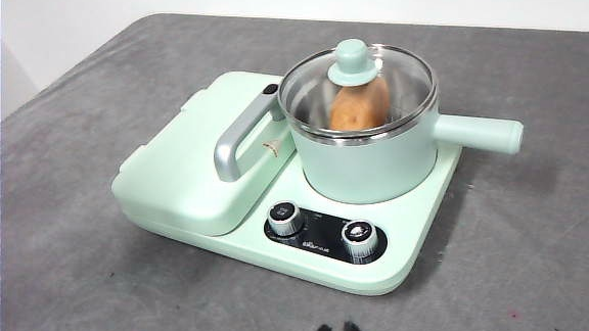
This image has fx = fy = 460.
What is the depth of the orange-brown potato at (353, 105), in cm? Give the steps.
True size: about 5.8 cm
Endpoints: (331, 108), (389, 101)
Size in the image = sqrt((389 - 331)^2 + (108 - 101)^2) = 58 px
Depth = focal length * true size / size in the image = 460 * 5.8 / 58 = 46.0 cm
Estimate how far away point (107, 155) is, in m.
0.719
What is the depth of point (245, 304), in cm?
49.1
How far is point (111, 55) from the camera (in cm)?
95.4
